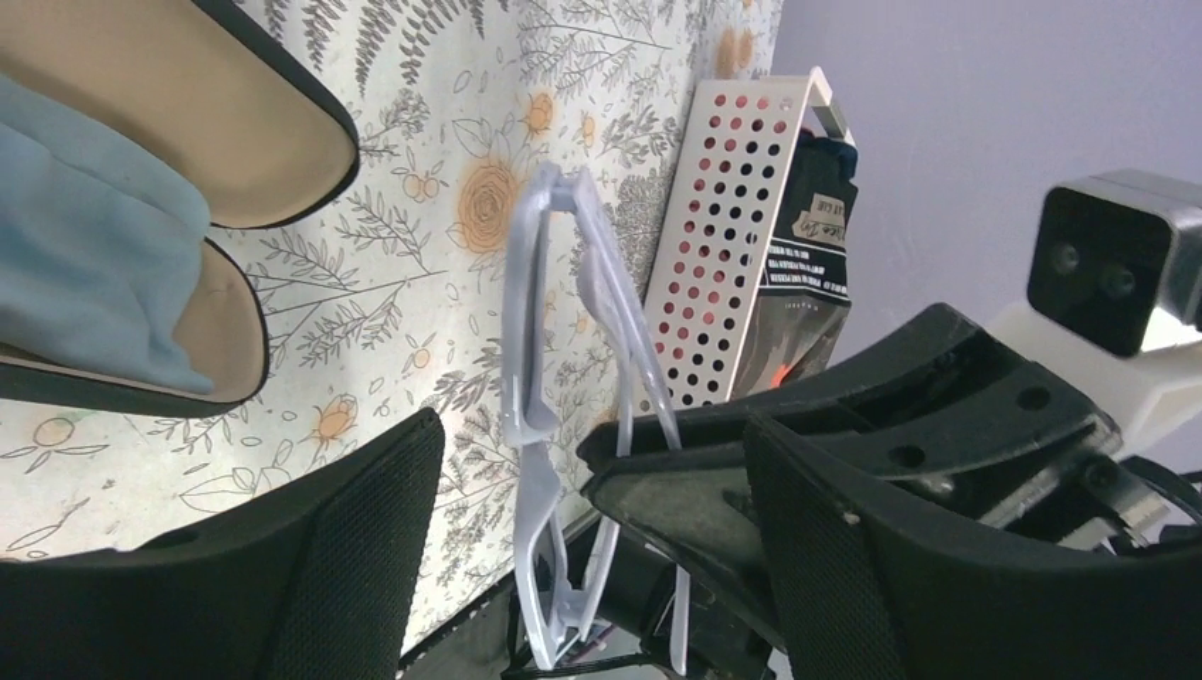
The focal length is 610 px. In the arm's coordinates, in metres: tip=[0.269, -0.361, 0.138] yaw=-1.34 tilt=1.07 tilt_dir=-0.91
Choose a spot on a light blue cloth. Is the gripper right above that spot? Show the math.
Light blue cloth: pixel (102, 211)
Spot straight below the gripper: (272, 306)
Gap right in the image ≈ -0.044 m
Gap up in the image ≈ 0.046 m
Image right, in the arm's axes = (cos(yaw), sin(yaw)) = (cos(-1.34), sin(-1.34)) = (0.229, -0.973)
Image up, in the arm's axes = (-sin(yaw), cos(yaw)) = (0.973, 0.229)
Move = gap right · image right + gap up · image up = -0.044 · (0.229, -0.973) + 0.046 · (0.973, 0.229) = (0.035, 0.053) m
Goal = tip + move = (0.269, -0.361) + (0.035, 0.053) = (0.304, -0.308) m
Length of the move = √(0.035² + 0.053²) = 0.064 m
Lined up (within 0.02 m)? 0.064 ≥ 0.02, so no
